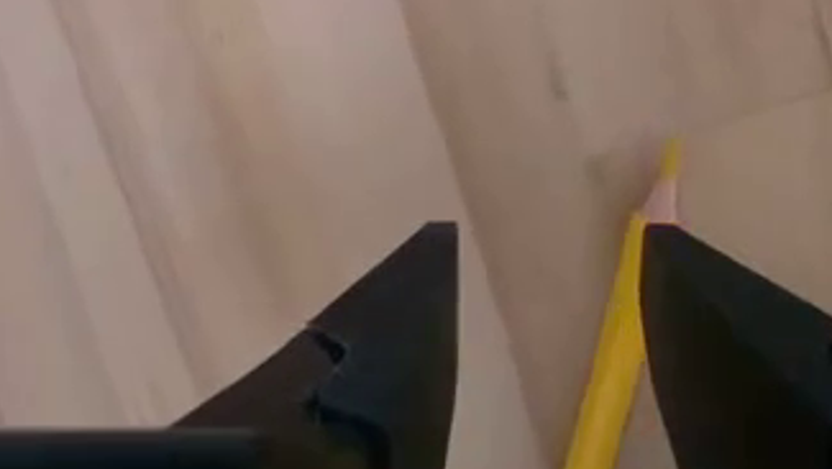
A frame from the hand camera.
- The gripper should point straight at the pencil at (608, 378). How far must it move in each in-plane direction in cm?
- right by 1.2 cm, down by 3.9 cm
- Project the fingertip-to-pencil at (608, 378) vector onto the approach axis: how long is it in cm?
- 2.4 cm
